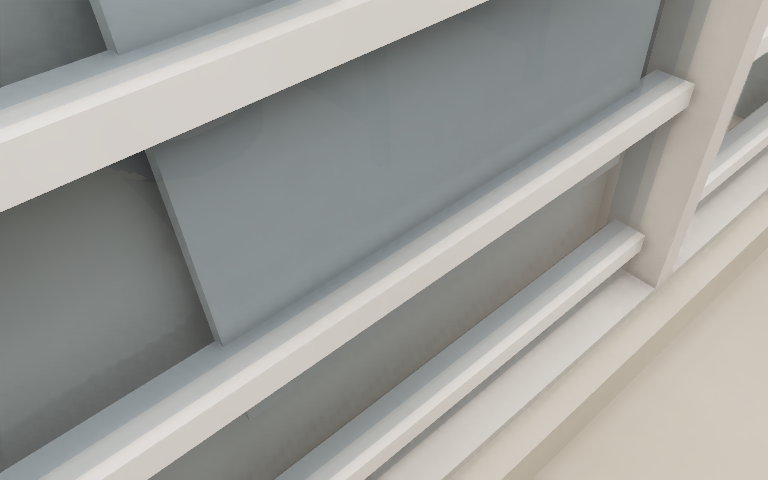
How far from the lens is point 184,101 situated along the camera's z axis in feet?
0.608

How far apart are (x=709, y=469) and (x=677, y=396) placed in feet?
0.251

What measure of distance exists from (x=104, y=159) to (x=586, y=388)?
424mm

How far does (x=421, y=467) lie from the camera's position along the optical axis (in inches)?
17.56

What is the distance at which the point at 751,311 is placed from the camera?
699 millimetres

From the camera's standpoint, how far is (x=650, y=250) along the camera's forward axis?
0.541 meters

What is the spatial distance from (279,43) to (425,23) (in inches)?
2.53

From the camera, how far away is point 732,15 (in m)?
0.398

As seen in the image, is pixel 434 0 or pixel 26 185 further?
pixel 434 0

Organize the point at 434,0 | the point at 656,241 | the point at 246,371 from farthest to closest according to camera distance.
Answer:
the point at 656,241 > the point at 246,371 > the point at 434,0

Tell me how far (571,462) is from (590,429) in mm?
42

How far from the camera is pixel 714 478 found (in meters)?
0.563

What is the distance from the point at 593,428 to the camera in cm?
60.4

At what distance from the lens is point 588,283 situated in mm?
504

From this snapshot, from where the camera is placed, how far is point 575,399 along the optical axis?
492mm

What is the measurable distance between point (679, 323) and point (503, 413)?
0.218 meters

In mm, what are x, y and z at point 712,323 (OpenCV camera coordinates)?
(360, 92, 689)

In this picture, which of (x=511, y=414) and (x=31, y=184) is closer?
(x=31, y=184)

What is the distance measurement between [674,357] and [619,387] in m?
0.147

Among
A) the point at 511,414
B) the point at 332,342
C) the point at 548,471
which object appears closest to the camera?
the point at 332,342

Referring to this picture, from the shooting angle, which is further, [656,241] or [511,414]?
[656,241]

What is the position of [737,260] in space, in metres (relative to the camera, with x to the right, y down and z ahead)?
(0.344, 0.020, 0.610)

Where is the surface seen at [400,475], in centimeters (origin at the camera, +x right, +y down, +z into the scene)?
(1.2, 16.6, 44.2)
